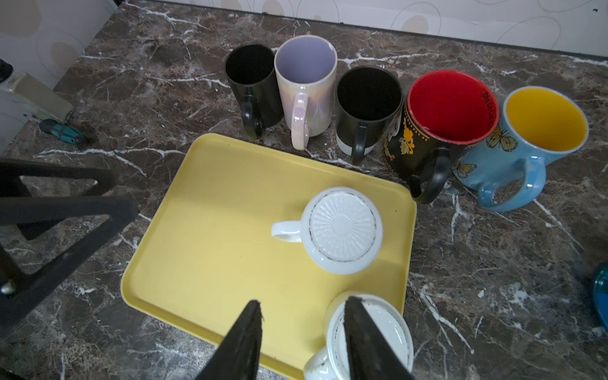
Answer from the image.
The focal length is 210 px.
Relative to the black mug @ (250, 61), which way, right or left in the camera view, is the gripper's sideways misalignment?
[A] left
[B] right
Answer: [B] right
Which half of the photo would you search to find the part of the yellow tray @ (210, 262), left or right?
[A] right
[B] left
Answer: [B] left
